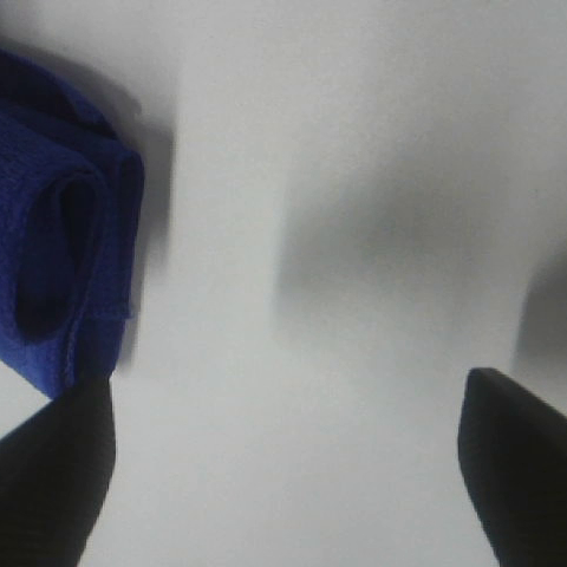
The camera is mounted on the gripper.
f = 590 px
From the fingertips, the distance to the towel at (24, 186) comes to eight centimetres.
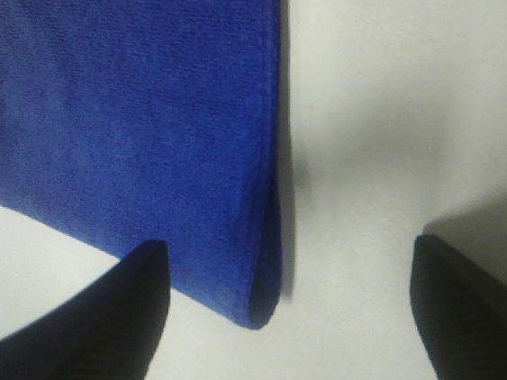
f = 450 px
From the fingertips, the distance to the towel at (139, 58) comes to eight centimetres.
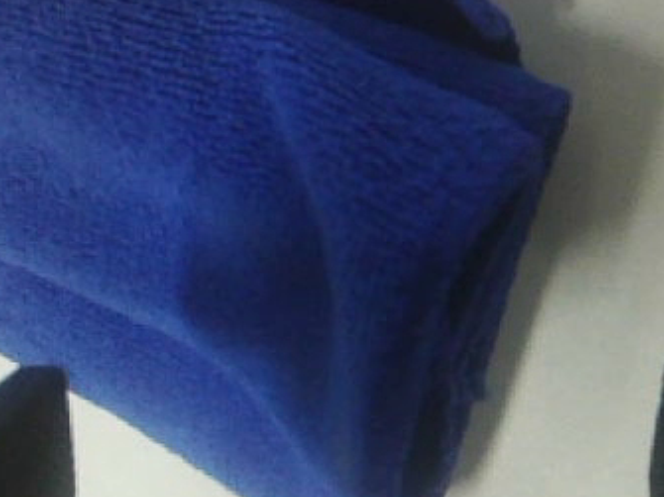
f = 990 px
From the fingertips, the distance to the towel at (92, 90) comes to five centimetres.
